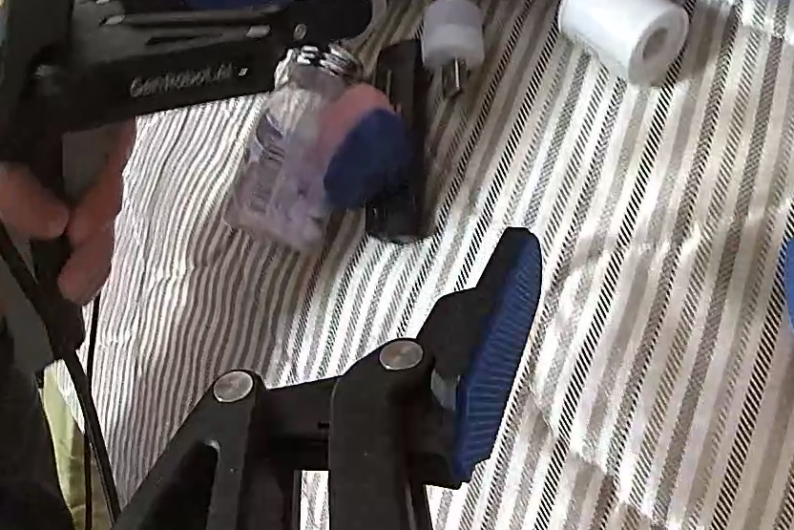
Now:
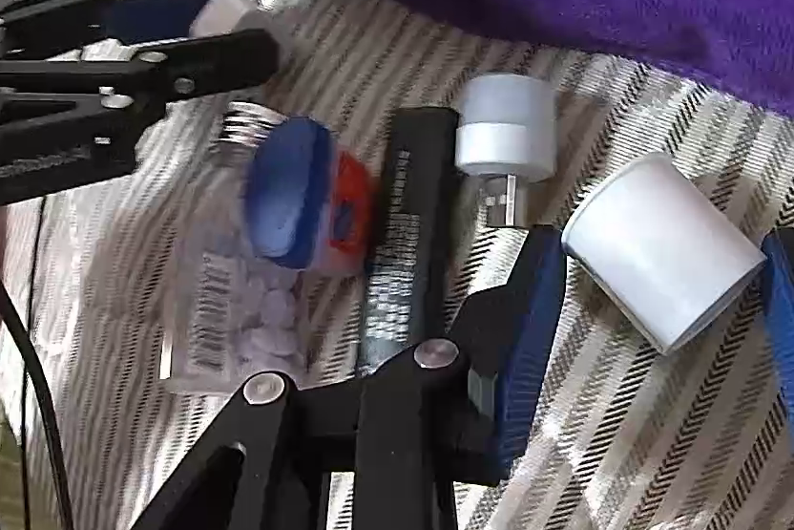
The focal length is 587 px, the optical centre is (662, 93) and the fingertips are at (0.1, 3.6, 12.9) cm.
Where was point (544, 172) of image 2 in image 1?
[478, 57]
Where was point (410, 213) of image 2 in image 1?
[396, 103]
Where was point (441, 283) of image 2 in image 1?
[421, 147]
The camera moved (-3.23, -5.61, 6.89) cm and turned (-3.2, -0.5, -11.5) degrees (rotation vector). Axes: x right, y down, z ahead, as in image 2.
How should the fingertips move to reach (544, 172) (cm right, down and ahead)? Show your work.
Same point in image 1: (478, 57)
Lens distortion: small
Without the rotation = (478, 57) rotated by (3.2, 0.5, 11.5) degrees = (497, -11)
Disparity in y = -11 - 172 = -183 px
Pixels from centre = -11 - 93 = -104 px
Depth = (focal length * move down - pixels from centre * move ahead) / disparity = (587 * (-5.61) - (-104) * 6.89) / (-183) = (-3293.07 - (-716.56)) / (-183) = -2576.51 / (-183) = 14.1 cm
Right of the camera = (x - centre x) * depth / focal length = (544 - 662) * 14.1 / 587 = -2.8 cm
Down from the camera = (y - centre y) * depth / focal length = (172 - 93) * 14.1 / 587 = 1.9 cm
From the fingertips = (right, down, depth) - fingertips = (-2.8, 1.9, 14.1) - (0.1, 3.6, 12.9) = (-2.9, -1.7, 1.2) cm
Between the fingers? maybe
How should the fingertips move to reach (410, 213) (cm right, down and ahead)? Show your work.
Same point in image 1: (396, 103)
Lens distortion: significant, but it mostly cancels in the depth
Without the rotation = (396, 103) rotated by (3.2, 0.5, 11.5) degrees = (408, 18)
Disparity in y = 18 - 213 = -195 px
Pixels from centre = 18 - 93 = -75 px
Depth = (focal length * move down - pixels from centre * move ahead) / disparity = (587 * (-5.61) - (-75) * 6.89) / (-195) = (-3293.07 - (-516.75)) / (-195) = -2776.32 / (-195) = 14.2 cm
Right of the camera ~ -6.6 cm
Down from the camera ~ 3.2 cm
From the fingertips = (right, down, depth) - fingertips = (-6.6, 3.2, 14.2) - (0.1, 3.6, 12.9) = (-6.7, -0.4, 1.3) cm
Between the fingers? no
